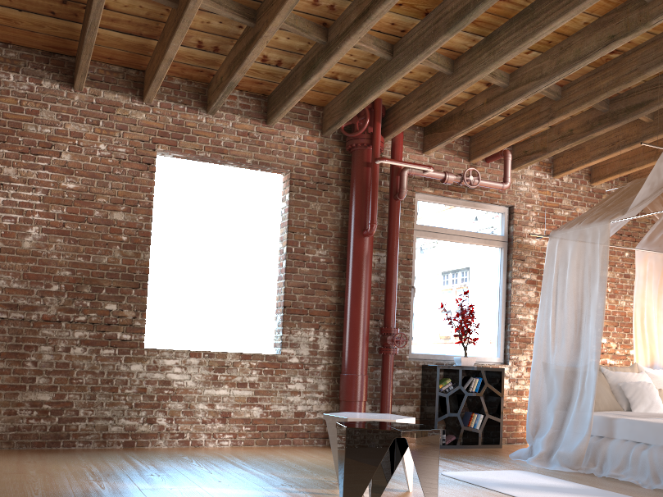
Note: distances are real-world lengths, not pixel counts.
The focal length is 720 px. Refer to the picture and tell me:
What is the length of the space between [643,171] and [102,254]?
6328 mm

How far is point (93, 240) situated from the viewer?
6.36 metres

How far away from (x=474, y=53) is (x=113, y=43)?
118 inches

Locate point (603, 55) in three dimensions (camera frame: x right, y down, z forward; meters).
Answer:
(2.05, -1.45, 5.59)

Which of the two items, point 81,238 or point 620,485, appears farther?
point 81,238

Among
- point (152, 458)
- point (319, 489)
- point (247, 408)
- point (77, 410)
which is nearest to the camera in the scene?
point (319, 489)

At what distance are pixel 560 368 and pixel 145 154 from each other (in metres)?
4.18

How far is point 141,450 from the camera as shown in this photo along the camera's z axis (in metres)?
6.12

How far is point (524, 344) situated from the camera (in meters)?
8.10

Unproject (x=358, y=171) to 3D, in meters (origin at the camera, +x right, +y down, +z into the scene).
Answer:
(0.26, -0.75, 7.20)

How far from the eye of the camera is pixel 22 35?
242 inches

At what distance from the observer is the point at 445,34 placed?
5364mm

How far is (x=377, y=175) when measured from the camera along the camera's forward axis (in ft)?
23.1

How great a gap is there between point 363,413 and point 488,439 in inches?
128

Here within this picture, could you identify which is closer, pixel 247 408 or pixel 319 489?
pixel 319 489

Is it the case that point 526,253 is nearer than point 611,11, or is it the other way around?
point 611,11

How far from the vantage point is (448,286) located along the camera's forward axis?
7885mm

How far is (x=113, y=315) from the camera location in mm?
6345

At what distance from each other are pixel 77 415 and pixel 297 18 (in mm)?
3714

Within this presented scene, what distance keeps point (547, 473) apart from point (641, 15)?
3.51 meters

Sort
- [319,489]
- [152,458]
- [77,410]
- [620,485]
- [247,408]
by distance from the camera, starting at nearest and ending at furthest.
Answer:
[319,489] < [620,485] < [152,458] < [77,410] < [247,408]

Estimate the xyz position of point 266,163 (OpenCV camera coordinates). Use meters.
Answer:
(-0.63, -0.81, 7.11)

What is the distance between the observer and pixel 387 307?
283 inches
